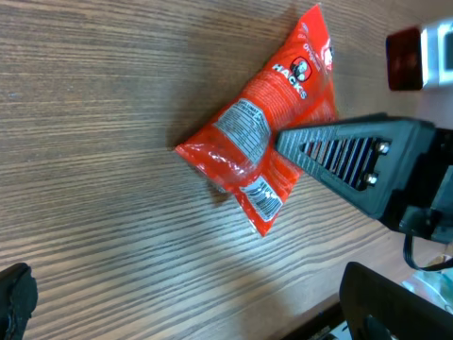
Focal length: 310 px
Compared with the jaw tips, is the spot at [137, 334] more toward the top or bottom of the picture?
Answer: bottom
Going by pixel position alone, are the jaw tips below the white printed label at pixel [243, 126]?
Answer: yes
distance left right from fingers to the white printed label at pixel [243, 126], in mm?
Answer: right by 39
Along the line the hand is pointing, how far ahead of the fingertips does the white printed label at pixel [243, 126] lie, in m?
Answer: 0.139
